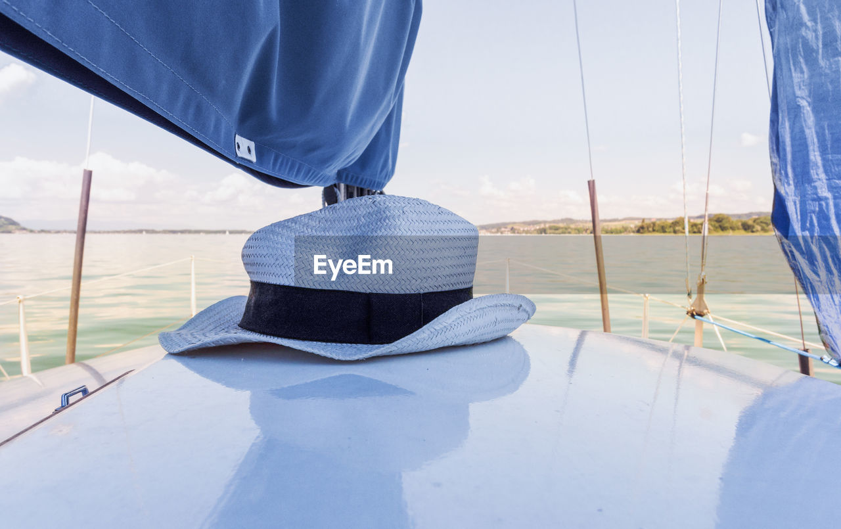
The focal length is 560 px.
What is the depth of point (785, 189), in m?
0.501
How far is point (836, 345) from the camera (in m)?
0.464
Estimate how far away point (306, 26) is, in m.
0.410
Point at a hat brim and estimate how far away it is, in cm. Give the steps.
Position in the image: (423, 339)
Opposite edges: (158, 336), (534, 311)
Size in pixels = √((534 - 158)² + (336 - 311)²) = 377 px
Actual size ≈ 32.7 cm
Depth = focal length × actual size / size in pixels = 560 × 32.7 / 377 = 48.6 cm
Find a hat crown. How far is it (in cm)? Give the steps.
Position in the image: (373, 237)
Opposite edges: (242, 251), (476, 246)
Size in pixels = √((476 - 242)² + (251 - 246)²) = 234 px
Actual size ≈ 20.2 cm
Depth = focal length × actual size / size in pixels = 560 × 20.2 / 234 = 48.3 cm
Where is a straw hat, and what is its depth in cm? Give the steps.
Position in the image: (357, 286)
Opposite edges: (158, 336), (526, 298)
Size in pixels = √((526 - 158)² + (336 - 298)²) = 370 px
Actual size ≈ 31.5 cm
Depth = focal length × actual size / size in pixels = 560 × 31.5 / 370 = 47.7 cm
